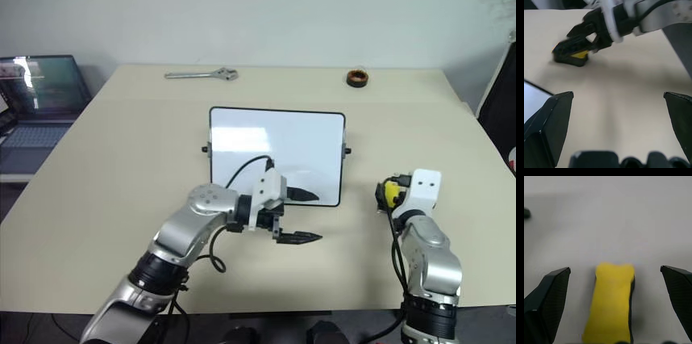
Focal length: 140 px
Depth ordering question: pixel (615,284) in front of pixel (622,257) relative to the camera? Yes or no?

Yes

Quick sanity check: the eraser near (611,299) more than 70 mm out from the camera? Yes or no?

Yes

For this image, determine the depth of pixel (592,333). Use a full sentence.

The z-distance from the camera to pixel (592,333) is 101 mm.

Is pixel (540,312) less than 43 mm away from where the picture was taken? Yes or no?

No

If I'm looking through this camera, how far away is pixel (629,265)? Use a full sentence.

Pixel (629,265) lies at roughly 136 mm from the camera.

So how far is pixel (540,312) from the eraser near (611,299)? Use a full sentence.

The distance separating pixel (540,312) and the eraser near (611,299) is roughly 68 mm.

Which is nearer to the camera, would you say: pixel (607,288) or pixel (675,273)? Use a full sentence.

Between pixel (607,288) and pixel (675,273), the lens is nearest to pixel (675,273).

